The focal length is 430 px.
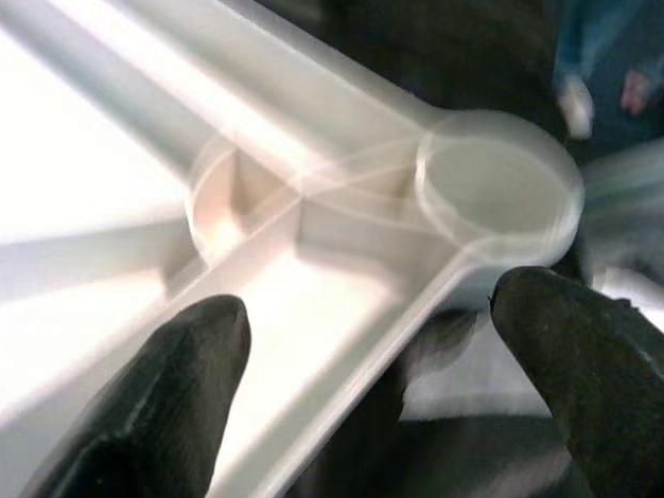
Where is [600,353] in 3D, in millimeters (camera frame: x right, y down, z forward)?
(43, 17, 68)

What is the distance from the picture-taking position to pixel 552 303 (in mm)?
83

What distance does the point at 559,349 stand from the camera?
0.261 feet

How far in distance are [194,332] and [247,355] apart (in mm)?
30

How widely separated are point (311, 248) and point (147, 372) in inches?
4.05

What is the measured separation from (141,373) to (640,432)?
2.87 inches

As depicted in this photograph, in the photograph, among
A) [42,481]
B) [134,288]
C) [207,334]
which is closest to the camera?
[42,481]

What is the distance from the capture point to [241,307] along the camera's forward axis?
0.10 metres

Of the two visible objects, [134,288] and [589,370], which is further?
[134,288]

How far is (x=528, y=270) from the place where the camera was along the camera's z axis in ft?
0.31

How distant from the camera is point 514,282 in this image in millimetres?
96

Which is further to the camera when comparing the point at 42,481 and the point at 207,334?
the point at 207,334

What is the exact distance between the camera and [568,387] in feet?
0.25

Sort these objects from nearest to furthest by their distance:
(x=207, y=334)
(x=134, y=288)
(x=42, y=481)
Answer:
(x=42, y=481) → (x=207, y=334) → (x=134, y=288)

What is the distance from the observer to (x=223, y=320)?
3.43 inches

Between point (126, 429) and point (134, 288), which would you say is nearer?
point (126, 429)

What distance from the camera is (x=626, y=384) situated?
6.3 centimetres

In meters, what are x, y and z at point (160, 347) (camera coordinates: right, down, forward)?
(-0.029, 0.016, 0.072)

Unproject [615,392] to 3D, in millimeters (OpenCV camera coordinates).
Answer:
(43, 22, 65)

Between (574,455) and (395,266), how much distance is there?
9.4cm

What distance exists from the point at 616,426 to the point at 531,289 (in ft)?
0.10

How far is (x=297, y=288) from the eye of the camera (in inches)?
6.17
